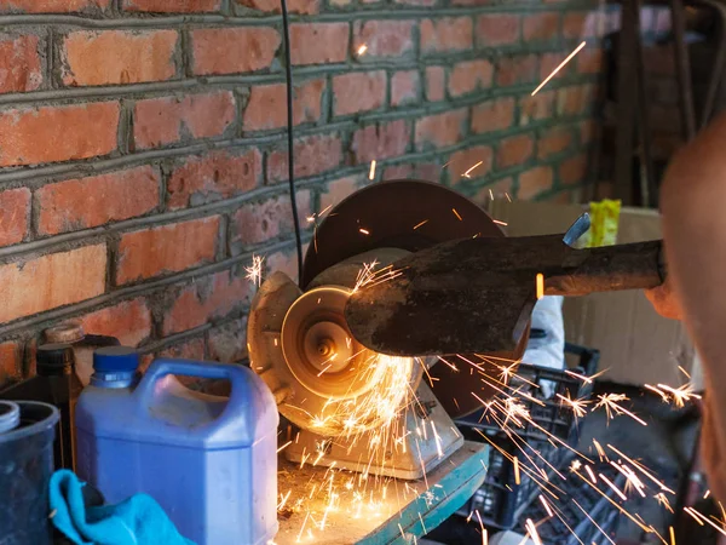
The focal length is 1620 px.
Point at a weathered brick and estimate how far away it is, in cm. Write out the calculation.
Location: (97, 200)
Edges: (38, 216), (159, 183)
Size in the image = √((159 - 38)² + (216 - 183)²) = 125 px
True size ≈ 22.0 cm
Depth = focal length · true size / size in the image = 1620 · 22.0 / 125 = 285.1 cm
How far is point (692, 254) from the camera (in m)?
1.99
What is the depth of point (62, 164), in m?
2.77
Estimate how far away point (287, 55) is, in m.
3.25
